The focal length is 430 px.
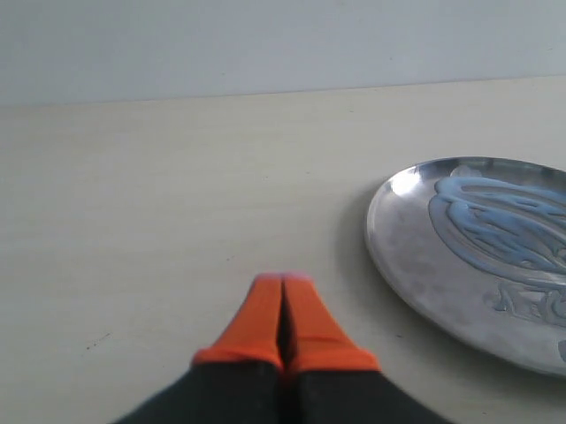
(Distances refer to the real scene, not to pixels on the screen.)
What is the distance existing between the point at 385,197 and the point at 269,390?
0.362m

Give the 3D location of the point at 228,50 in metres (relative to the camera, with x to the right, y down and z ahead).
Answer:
(-0.073, -0.193, 0.598)

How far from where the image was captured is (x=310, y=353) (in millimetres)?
80

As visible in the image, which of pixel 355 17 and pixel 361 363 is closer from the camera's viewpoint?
pixel 361 363

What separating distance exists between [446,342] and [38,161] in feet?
1.491

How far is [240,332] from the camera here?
0.085m

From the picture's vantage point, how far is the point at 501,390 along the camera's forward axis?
0.267 meters

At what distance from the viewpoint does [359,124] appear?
558 mm

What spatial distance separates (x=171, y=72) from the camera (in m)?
0.608

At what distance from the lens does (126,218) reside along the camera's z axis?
1.342 ft

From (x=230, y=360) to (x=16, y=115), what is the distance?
0.639m

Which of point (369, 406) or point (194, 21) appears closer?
point (369, 406)

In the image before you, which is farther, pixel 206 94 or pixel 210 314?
pixel 206 94

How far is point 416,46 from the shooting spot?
2.043ft

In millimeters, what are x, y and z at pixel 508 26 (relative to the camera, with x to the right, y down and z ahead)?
(318, -232, 619)

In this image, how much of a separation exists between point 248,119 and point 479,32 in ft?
1.149

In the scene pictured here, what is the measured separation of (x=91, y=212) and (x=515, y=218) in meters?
0.390

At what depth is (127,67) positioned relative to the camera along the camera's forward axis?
59.7 centimetres

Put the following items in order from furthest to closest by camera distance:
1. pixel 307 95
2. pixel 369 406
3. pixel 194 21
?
pixel 307 95 → pixel 194 21 → pixel 369 406

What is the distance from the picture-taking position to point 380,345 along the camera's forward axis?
294 millimetres

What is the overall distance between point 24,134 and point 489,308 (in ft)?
1.792

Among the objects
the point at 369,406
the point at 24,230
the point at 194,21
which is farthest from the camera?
the point at 194,21

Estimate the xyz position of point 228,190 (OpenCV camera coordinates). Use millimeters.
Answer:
(-54, -1, 444)
